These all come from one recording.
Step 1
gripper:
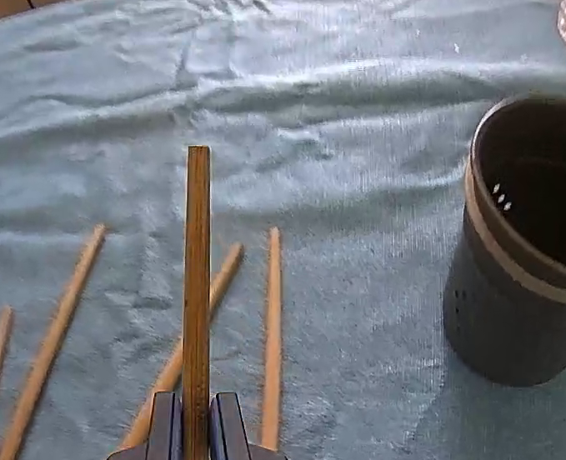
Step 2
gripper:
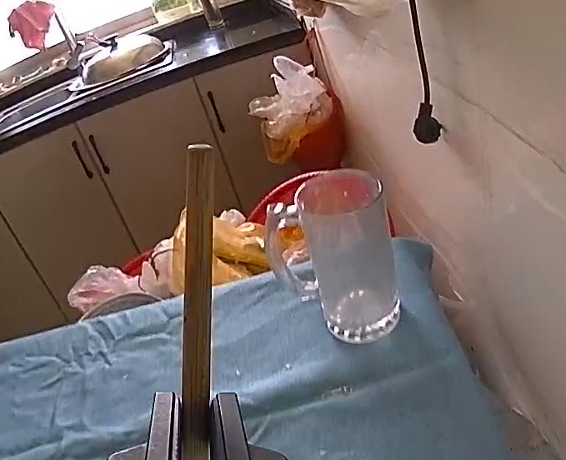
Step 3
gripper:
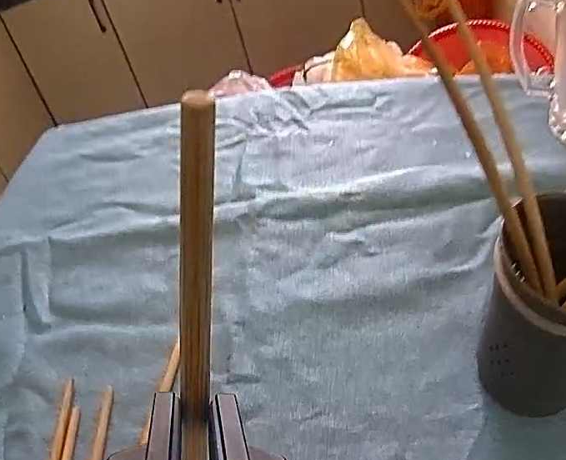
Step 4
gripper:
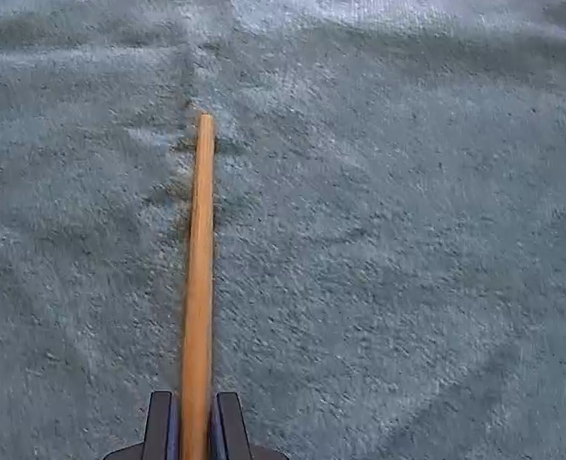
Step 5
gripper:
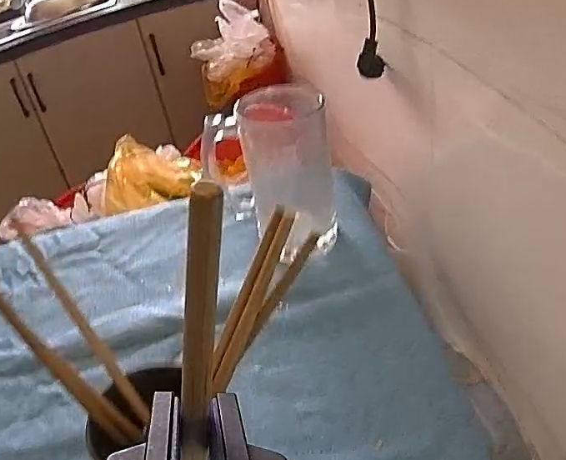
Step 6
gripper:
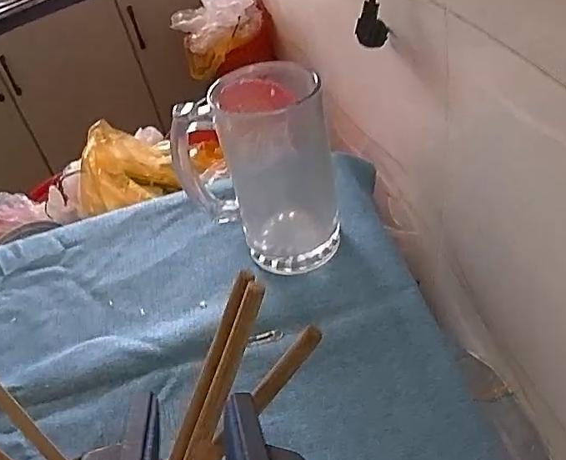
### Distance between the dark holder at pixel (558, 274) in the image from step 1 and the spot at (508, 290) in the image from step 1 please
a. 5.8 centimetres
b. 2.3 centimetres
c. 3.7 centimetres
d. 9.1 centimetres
b

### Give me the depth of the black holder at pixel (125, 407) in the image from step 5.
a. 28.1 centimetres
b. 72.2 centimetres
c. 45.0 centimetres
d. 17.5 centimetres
a

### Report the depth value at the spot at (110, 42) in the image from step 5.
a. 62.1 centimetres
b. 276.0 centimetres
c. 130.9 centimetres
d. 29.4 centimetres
c

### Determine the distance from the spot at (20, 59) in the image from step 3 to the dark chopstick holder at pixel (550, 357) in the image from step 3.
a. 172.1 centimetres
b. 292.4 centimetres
a

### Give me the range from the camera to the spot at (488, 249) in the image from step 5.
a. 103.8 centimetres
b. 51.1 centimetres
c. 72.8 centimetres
b

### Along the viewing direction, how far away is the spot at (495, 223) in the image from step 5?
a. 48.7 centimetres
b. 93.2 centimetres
a

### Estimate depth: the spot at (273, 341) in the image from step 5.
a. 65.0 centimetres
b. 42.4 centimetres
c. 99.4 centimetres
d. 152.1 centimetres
b

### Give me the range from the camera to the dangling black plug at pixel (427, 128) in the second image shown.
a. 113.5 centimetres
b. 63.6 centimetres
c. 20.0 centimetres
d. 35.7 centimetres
b

